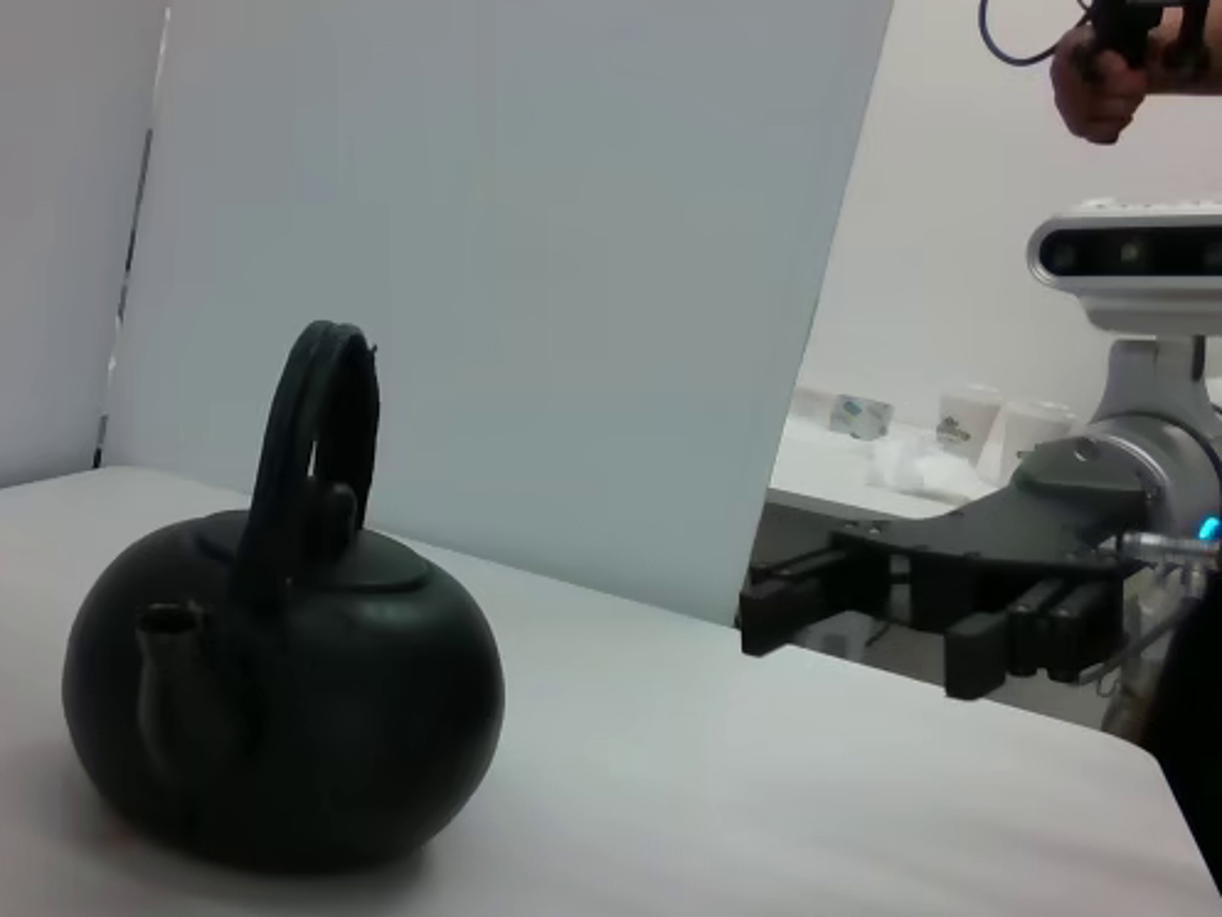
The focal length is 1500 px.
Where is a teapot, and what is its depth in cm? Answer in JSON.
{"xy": [291, 679], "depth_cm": 40.4}
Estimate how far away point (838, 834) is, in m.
0.552
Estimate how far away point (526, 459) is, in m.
0.860
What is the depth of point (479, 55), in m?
0.828
